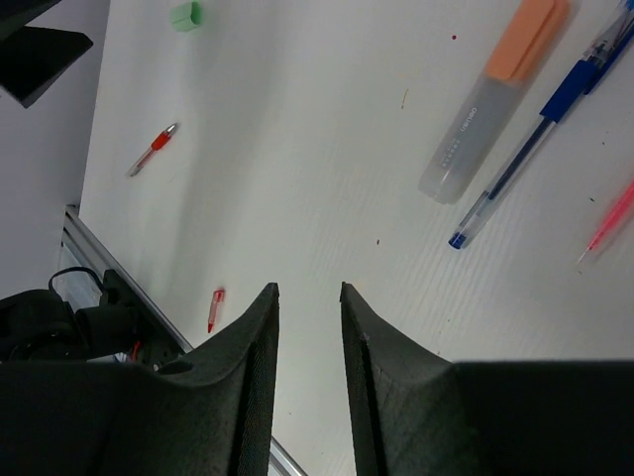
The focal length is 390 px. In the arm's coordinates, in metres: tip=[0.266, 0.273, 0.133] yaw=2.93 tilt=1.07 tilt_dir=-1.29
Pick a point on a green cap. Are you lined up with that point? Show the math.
Green cap: at (185, 17)
Going straight down, the gripper lands at: (439, 274)
Offset right in the image: about -0.258 m
Offset up in the image: about 0.257 m
Image right, in the arm's axes = (cos(yaw), sin(yaw)) = (cos(2.93), sin(2.93)) = (-0.978, 0.210)
Image up, in the arm's axes = (-sin(yaw), cos(yaw)) = (-0.210, -0.978)
Move = offset right * image right + offset up * image up = -0.258 * (-0.978, 0.210) + 0.257 * (-0.210, -0.978) = (0.198, -0.306) m
Goal = tip + move = (0.266, 0.273) + (0.198, -0.306) = (0.464, -0.033) m
Distance to move = sqrt(0.198^2 + (-0.306)^2) = 0.364 m
Lined up (within 0.02 m)? 0.364 >= 0.02, so no
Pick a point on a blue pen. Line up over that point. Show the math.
Blue pen: at (590, 68)
Going straight down, the gripper lands at: (439, 274)
Offset right in the image: about 0.081 m
Offset up in the image: about 0.103 m
Image right, in the arm's axes = (cos(yaw), sin(yaw)) = (cos(2.93), sin(2.93)) = (-0.978, 0.210)
Image up, in the arm's axes = (-sin(yaw), cos(yaw)) = (-0.210, -0.978)
Move = offset right * image right + offset up * image up = 0.081 * (-0.978, 0.210) + 0.103 * (-0.210, -0.978) = (-0.101, -0.084) m
Goal = tip + move = (0.266, 0.273) + (-0.101, -0.084) = (0.165, 0.189) m
Distance to move = sqrt((-0.101)^2 + (-0.084)^2) = 0.131 m
Lined up before the move (within 0.02 m)? 0.131 >= 0.02, so no
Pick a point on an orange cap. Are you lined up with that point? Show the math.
Orange cap: at (538, 20)
Going straight down, the gripper lands at: (439, 274)
Offset right in the image: about 0.061 m
Offset up in the image: about 0.131 m
Image right, in the arm's axes = (cos(yaw), sin(yaw)) = (cos(2.93), sin(2.93)) = (-0.978, 0.210)
Image up, in the arm's axes = (-sin(yaw), cos(yaw)) = (-0.210, -0.978)
Move = offset right * image right + offset up * image up = 0.061 * (-0.978, 0.210) + 0.131 * (-0.210, -0.978) = (-0.087, -0.115) m
Goal = tip + move = (0.266, 0.273) + (-0.087, -0.115) = (0.179, 0.158) m
Distance to move = sqrt((-0.087)^2 + (-0.115)^2) = 0.144 m
Lined up (within 0.02 m)? 0.144 >= 0.02, so no
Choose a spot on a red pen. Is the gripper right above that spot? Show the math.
Red pen: at (163, 138)
Going straight down, the gripper lands at: (439, 274)
Offset right in the image: about -0.325 m
Offset up in the image: about 0.145 m
Image right, in the arm's axes = (cos(yaw), sin(yaw)) = (cos(2.93), sin(2.93)) = (-0.978, 0.210)
Image up, in the arm's axes = (-sin(yaw), cos(yaw)) = (-0.210, -0.978)
Move = offset right * image right + offset up * image up = -0.325 * (-0.978, 0.210) + 0.145 * (-0.210, -0.978) = (0.287, -0.210) m
Goal = tip + move = (0.266, 0.273) + (0.287, -0.210) = (0.553, 0.063) m
Distance to move = sqrt(0.287^2 + (-0.210)^2) = 0.356 m
Lined up (within 0.02 m)? 0.356 >= 0.02, so no
